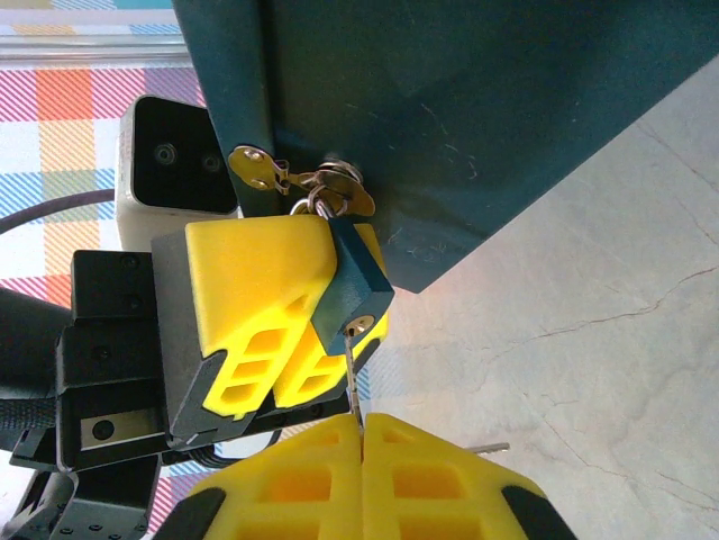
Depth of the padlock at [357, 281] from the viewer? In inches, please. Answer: 3.8 inches
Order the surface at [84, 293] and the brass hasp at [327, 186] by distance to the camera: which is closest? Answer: the brass hasp at [327, 186]
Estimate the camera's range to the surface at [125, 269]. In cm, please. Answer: 14.6 centimetres
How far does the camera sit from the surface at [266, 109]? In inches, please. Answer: 3.6 inches
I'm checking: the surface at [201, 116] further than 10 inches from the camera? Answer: no
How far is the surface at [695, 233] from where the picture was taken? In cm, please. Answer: 11.4 centimetres
